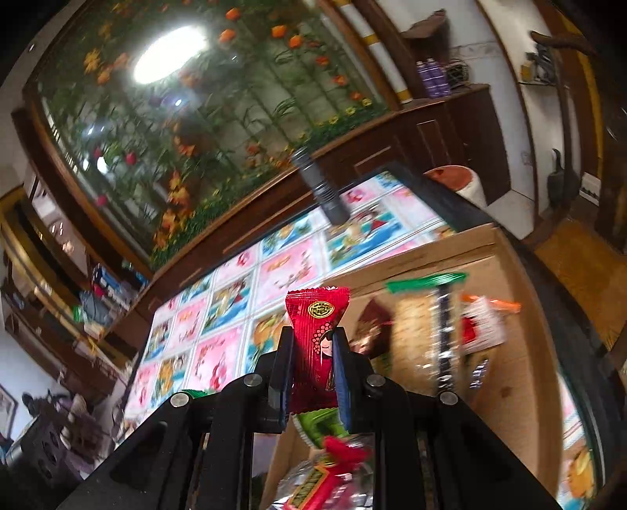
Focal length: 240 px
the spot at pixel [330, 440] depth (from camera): 129 mm.
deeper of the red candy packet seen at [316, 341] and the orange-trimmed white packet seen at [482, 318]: The orange-trimmed white packet.
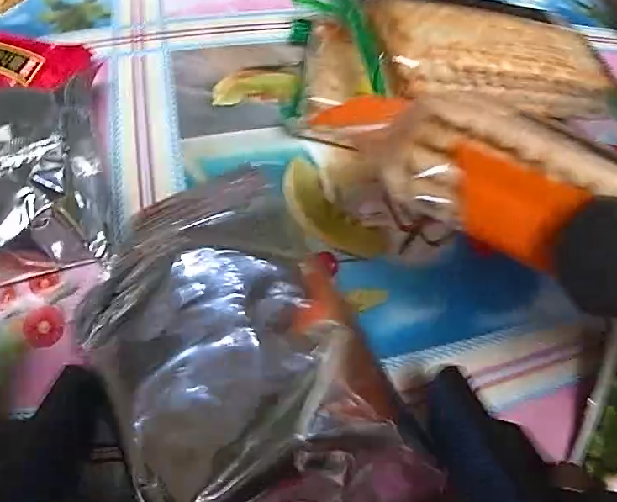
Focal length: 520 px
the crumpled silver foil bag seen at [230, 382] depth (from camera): 86 mm.
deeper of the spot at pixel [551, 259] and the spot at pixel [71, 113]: The spot at pixel [71, 113].
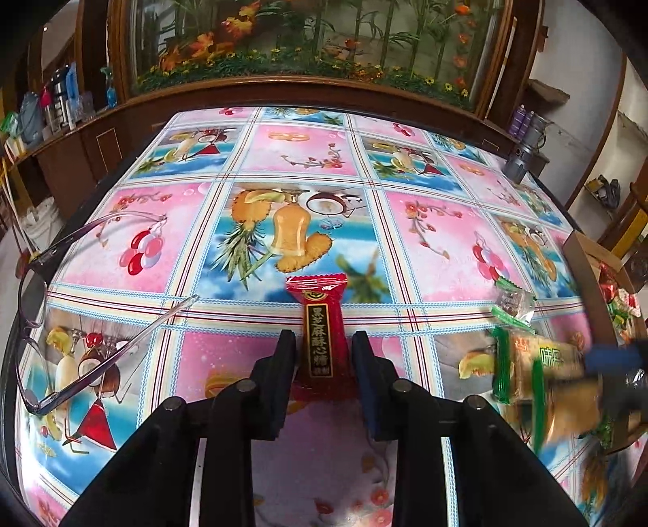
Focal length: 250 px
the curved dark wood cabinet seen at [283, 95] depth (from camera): 838 mm.
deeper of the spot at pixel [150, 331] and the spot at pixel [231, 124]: The spot at pixel [231, 124].
